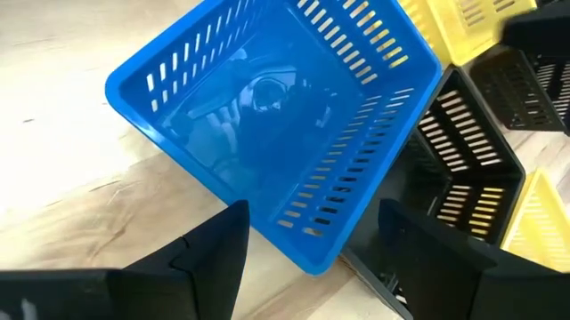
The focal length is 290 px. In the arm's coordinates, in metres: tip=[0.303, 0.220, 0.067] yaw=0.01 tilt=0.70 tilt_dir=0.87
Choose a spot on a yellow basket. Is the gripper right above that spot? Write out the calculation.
Yellow basket: pixel (537, 238)
Spot straight below the gripper: (247, 212)
Error right in the image ≈ 0.282 m
Error up in the image ≈ -0.028 m
Image right, in the arm's axes = (cos(yaw), sin(yaw)) = (cos(0.01), sin(0.01)) = (1.000, 0.010)
Image up, in the arm's axes = (-sin(yaw), cos(yaw)) = (-0.010, 1.000)
Move = error right × image right + error up × image up = 0.282 × (1.000, 0.010) + (-0.028) × (-0.010, 1.000) = (0.282, -0.025) m
Goal = tip + move = (0.303, 0.220) + (0.282, -0.025) = (0.585, 0.195) m
Length of the move = √(0.282² + (-0.025)²) = 0.283 m
Lined up (within 0.02 m)? 0.283 ≥ 0.02, so no
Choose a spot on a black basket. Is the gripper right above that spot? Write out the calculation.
Black basket: pixel (454, 179)
Spot straight below the gripper: (247, 212)
Error right in the image ≈ 0.188 m
Error up in the image ≈ 0.027 m
Image right, in the arm's axes = (cos(yaw), sin(yaw)) = (cos(0.01), sin(0.01)) = (1.000, 0.010)
Image up, in the arm's axes = (-sin(yaw), cos(yaw)) = (-0.010, 1.000)
Move = error right × image right + error up × image up = 0.188 × (1.000, 0.010) + 0.027 × (-0.010, 1.000) = (0.188, 0.029) m
Goal = tip + move = (0.303, 0.220) + (0.188, 0.029) = (0.491, 0.249) m
Length of the move = √(0.188² + 0.029²) = 0.190 m
Lined up (within 0.02 m)? 0.190 ≥ 0.02, so no
